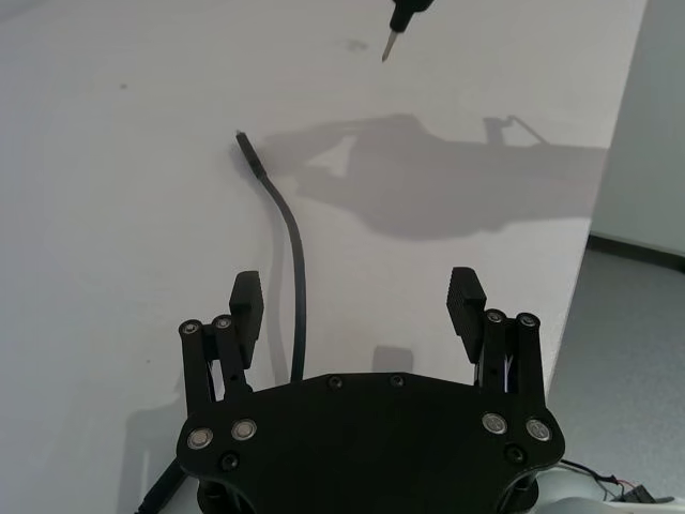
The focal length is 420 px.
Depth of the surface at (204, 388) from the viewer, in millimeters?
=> 133
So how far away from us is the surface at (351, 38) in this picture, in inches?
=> 14.0
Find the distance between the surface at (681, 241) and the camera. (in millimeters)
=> 1127
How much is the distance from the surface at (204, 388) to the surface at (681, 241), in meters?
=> 1.386
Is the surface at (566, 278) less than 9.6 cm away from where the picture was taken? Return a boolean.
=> False
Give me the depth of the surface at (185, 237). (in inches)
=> 10.1
